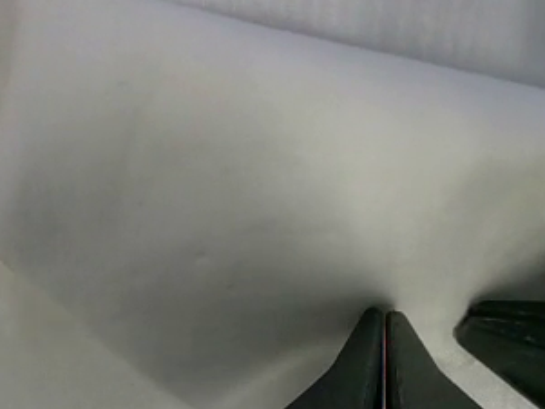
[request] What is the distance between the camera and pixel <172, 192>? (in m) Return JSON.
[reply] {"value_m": 0.136}
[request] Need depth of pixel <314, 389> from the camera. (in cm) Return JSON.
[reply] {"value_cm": 10.1}
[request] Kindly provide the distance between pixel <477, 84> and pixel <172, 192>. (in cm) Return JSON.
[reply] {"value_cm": 6.7}
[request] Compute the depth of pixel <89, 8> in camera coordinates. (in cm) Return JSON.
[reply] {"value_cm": 12.4}
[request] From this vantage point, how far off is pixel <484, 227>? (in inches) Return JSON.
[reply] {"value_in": 6.1}
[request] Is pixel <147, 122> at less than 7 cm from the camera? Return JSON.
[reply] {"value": false}
